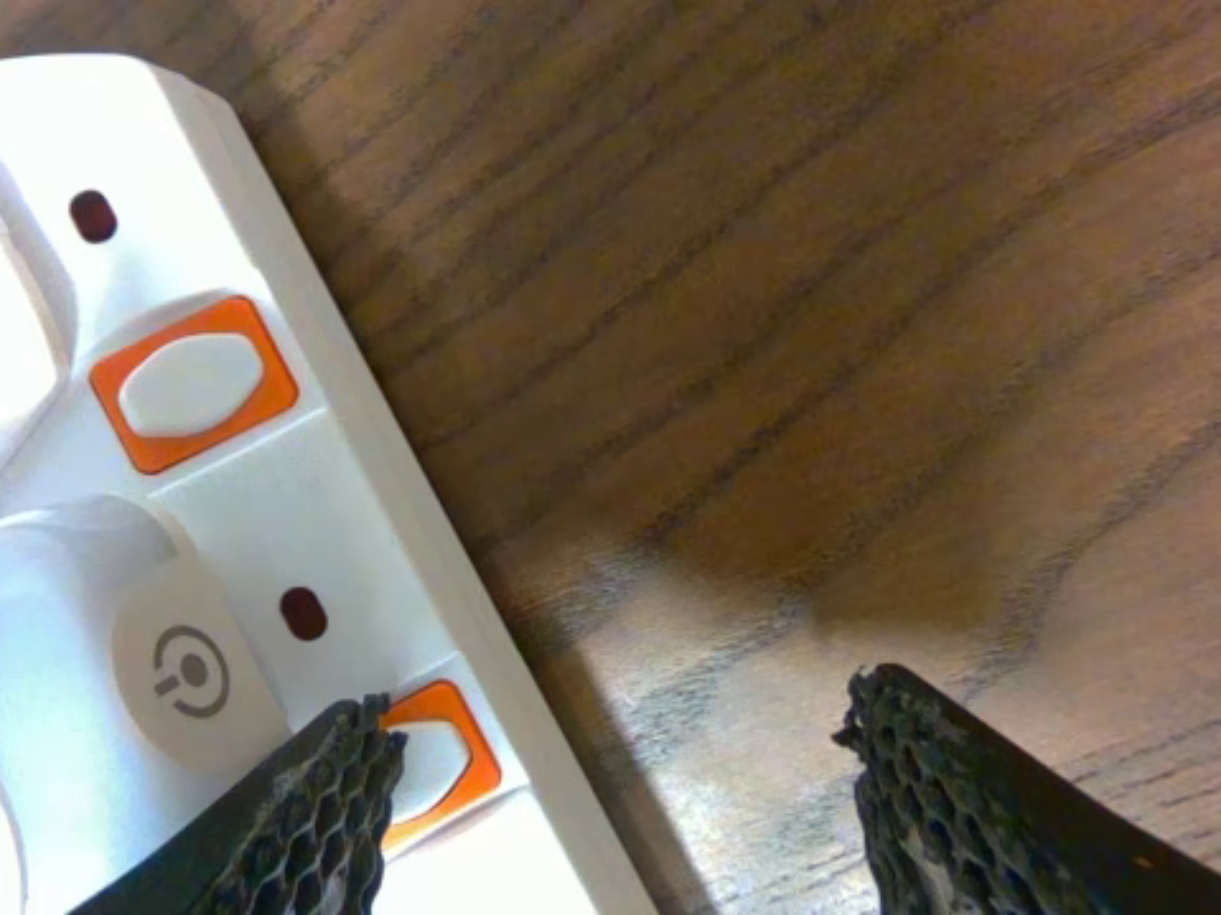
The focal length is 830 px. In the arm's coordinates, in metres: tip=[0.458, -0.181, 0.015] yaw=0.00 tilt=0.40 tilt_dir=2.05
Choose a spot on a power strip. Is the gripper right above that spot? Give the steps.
Power strip: pixel (288, 509)
Where the gripper would land: (615, 686)
Offset right in the picture ≈ -0.037 m
Offset up in the picture ≈ 0.027 m
Picture right, in the arm's axes = (cos(yaw), sin(yaw)) = (cos(0.00), sin(0.00)) = (1.000, 0.000)
Picture up, in the arm's axes = (-sin(yaw), cos(yaw)) = (0.000, 1.000)
Move = offset right × picture right + offset up × picture up = -0.037 × (1.000, 0.000) + 0.027 × (0.000, 1.000) = (-0.037, 0.027) m
New position = tip + move = (0.458, -0.181) + (-0.037, 0.027) = (0.421, -0.154) m
Distance to move = √((-0.037)² + 0.027²) = 0.046 m
Lined up (within 0.02 m)? 0.046 ≥ 0.02, so no
